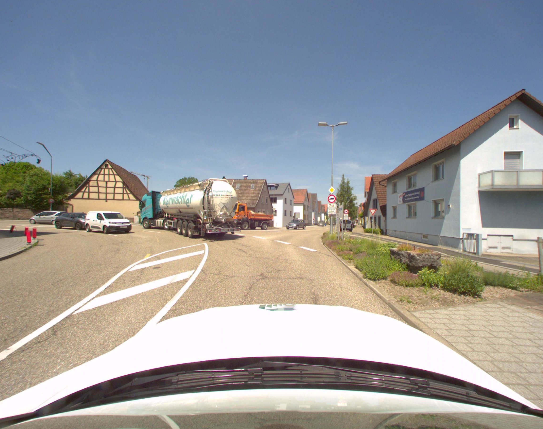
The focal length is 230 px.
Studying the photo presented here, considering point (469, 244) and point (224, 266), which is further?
point (469, 244)

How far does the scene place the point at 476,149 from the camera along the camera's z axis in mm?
13470

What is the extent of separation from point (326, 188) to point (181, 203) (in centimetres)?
1069

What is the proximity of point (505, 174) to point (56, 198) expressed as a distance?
148ft

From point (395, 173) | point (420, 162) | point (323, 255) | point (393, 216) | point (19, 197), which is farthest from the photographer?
point (19, 197)

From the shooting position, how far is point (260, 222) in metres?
28.5

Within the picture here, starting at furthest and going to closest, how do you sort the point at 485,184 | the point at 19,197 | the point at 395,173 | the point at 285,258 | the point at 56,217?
the point at 19,197 > the point at 56,217 > the point at 395,173 > the point at 485,184 > the point at 285,258

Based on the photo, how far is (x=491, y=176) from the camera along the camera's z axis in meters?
12.7

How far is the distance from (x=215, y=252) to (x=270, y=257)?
2864 millimetres

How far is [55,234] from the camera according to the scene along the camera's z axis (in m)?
17.8

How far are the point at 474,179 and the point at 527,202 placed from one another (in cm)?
308

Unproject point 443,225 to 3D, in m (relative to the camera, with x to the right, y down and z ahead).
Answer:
(11.56, 0.76, 15.30)

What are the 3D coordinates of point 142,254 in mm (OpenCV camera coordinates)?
(-5297, 1612, 9427)

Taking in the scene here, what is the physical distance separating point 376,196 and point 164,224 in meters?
25.6

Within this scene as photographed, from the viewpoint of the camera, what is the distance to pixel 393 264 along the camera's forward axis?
232 inches

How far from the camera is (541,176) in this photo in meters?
12.1

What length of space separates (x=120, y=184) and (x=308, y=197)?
186 feet

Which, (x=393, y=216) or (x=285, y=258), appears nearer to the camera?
(x=285, y=258)

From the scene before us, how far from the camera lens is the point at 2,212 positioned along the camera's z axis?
1169 inches

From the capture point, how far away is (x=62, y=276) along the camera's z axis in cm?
608

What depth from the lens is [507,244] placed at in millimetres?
13197

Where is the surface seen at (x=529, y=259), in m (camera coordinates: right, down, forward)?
(12.96, 2.24, 11.32)

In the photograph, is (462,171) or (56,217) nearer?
(462,171)
